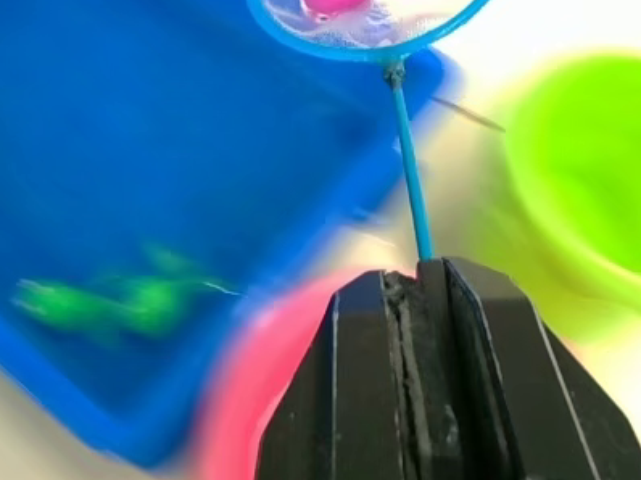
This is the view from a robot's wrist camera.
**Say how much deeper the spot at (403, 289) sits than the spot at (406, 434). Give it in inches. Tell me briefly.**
Estimated 0.8 in.

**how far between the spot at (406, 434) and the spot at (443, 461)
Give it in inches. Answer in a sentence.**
My estimate is 0.2 in.

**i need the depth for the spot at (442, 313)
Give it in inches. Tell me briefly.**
Roughly 3.1 in from the viewpoint.

